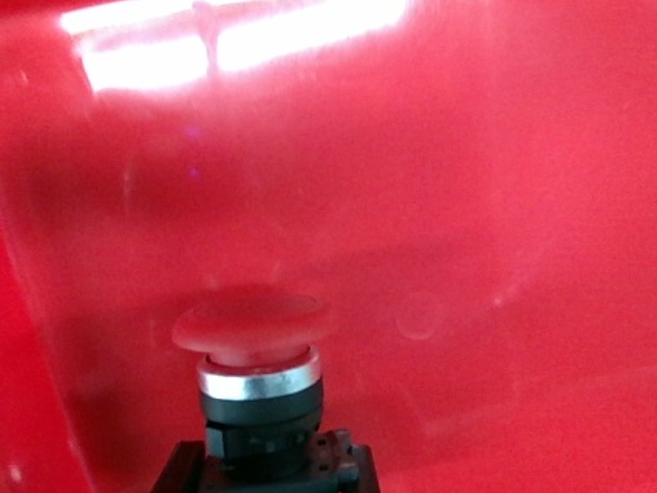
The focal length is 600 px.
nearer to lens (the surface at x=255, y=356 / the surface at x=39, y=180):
the surface at x=255, y=356
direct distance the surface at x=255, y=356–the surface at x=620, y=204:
5 inches
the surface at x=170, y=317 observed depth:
7 inches
